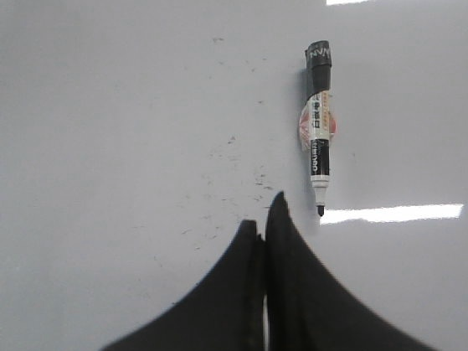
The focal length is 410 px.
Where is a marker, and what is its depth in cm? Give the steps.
Pixel: (316, 54)
Opposite edges: (318, 41), (321, 215)
Apparent size = √((321 - 318)² + (215 - 41)²) = 174 px
Actual size ≈ 13.5 cm
Distance from the camera = focal length × actual size / apparent size = 410 × 13.5 / 174 = 31.8 cm
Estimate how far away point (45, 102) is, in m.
0.356
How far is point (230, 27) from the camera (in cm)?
36.2
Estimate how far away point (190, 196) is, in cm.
33.2
